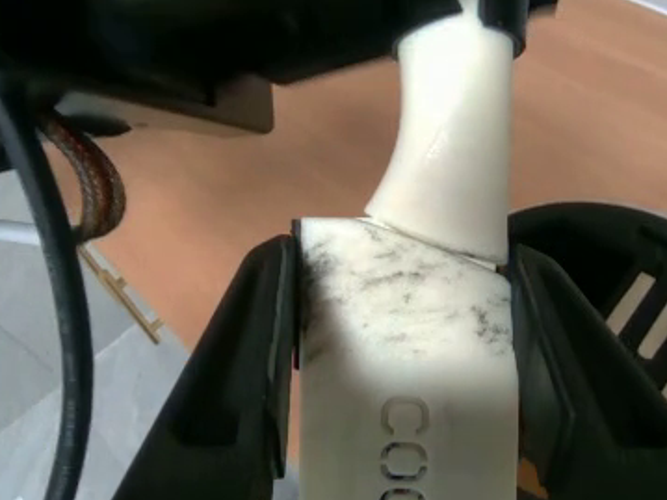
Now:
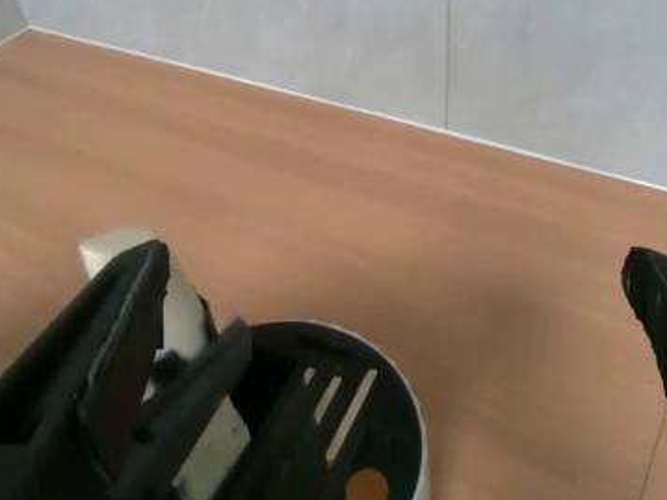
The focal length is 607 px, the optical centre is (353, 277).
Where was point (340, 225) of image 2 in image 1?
[571, 121]
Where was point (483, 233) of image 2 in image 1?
out of view
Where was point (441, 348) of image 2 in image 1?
out of view
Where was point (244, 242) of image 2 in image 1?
hidden
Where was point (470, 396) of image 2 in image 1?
out of view
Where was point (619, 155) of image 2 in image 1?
out of view
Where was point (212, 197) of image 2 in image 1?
hidden
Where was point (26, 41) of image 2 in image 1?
out of view
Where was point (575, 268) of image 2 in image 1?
out of view
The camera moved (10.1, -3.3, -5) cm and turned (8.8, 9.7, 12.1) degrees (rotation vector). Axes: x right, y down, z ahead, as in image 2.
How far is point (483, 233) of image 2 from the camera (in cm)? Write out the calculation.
In image 1: out of view, so can't triangulate
Estimated depth: about 66.6 cm
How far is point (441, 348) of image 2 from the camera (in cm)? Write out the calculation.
In image 1: out of view, so can't triangulate
Estimated depth: about 57.2 cm
